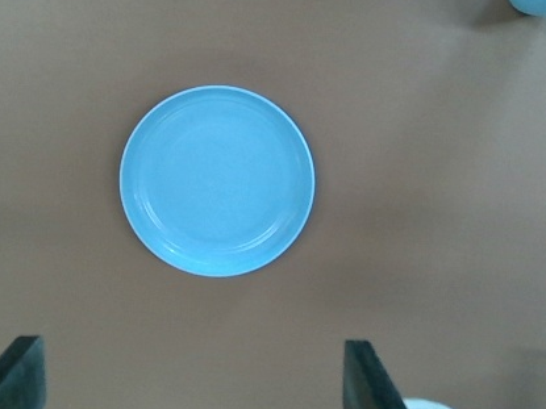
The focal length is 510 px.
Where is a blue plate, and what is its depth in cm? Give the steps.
Pixel: (216, 165)
Edge pixels: (120, 180), (313, 180)
Size in pixels = 313 - 120 = 193 px
Actual size ~ 20.0 cm
Depth = focal length * actual size / size in pixels = 510 * 20.0 / 193 = 52.8 cm
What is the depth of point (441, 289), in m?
0.557
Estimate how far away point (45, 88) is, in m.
0.528
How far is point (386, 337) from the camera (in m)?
0.569
